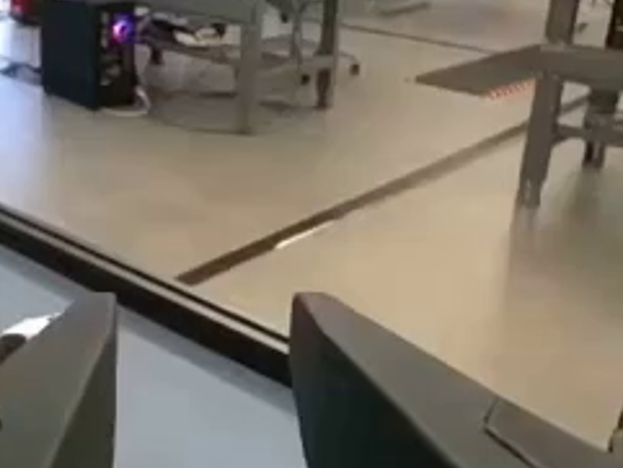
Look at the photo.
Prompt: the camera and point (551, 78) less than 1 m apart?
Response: nope

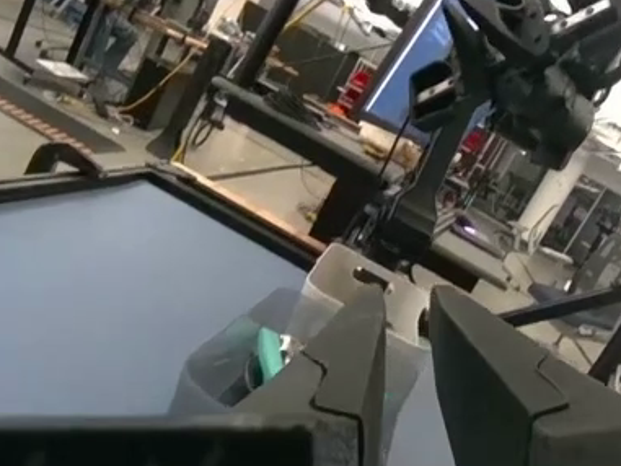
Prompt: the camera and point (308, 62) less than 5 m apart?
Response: yep

